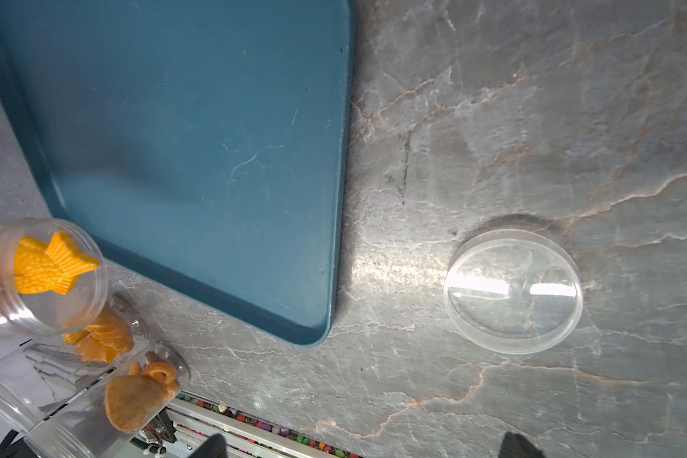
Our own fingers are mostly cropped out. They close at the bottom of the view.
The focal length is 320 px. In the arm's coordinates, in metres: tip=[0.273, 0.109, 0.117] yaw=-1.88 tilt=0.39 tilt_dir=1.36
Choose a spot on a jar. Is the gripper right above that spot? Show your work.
Jar: pixel (16, 277)
Going straight down, the gripper lands at: (436, 278)
Offset right in the image: about -0.225 m
Offset up in the image: about 0.001 m
Image right, in the arm's axes = (cos(yaw), sin(yaw)) = (cos(-1.88), sin(-1.88)) = (-0.304, -0.953)
Image up, in the arm's axes = (-sin(yaw), cos(yaw)) = (0.953, -0.304)
Move = offset right * image right + offset up * image up = -0.225 * (-0.304, -0.953) + 0.001 * (0.953, -0.304) = (0.069, 0.214) m
Target = tip + move = (0.273, 0.109) + (0.069, 0.214) = (0.342, 0.323) m
Distance to move = sqrt(0.069^2 + 0.214^2) = 0.225 m
Lined up (within 0.02 m)? 0.225 >= 0.02, so no
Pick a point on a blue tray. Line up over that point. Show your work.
Blue tray: pixel (176, 107)
Going straight down, the gripper lands at: (436, 278)
Offset right in the image: about -0.175 m
Offset up in the image: about 0.081 m
Image right, in the arm's axes = (cos(yaw), sin(yaw)) = (cos(-1.88), sin(-1.88)) = (-0.304, -0.953)
Image up, in the arm's axes = (-sin(yaw), cos(yaw)) = (0.953, -0.304)
Move = offset right * image right + offset up * image up = -0.175 * (-0.304, -0.953) + 0.081 * (0.953, -0.304) = (0.130, 0.142) m
Target = tip + move = (0.273, 0.109) + (0.130, 0.142) = (0.403, 0.251) m
Distance to move = sqrt(0.130^2 + 0.142^2) = 0.193 m
Lined up already (within 0.02 m)? 0.193 >= 0.02, so no
